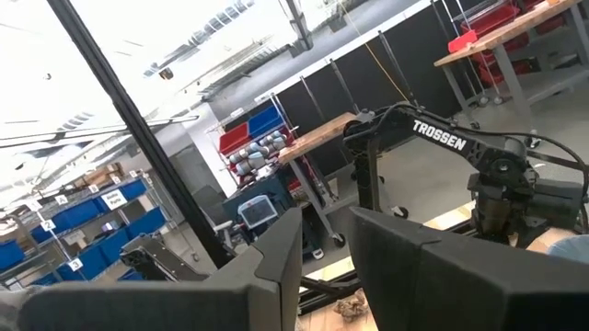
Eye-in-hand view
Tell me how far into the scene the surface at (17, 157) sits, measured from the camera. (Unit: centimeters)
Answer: 374.6 centimeters.
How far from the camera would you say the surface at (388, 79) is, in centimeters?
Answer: 452.3 centimeters.
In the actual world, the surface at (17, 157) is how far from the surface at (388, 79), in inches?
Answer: 202.9 inches.
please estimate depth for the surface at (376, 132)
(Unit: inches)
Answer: 21.9 inches.
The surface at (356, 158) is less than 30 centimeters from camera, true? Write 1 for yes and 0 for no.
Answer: 0
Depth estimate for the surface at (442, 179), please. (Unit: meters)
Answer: 2.846 meters.
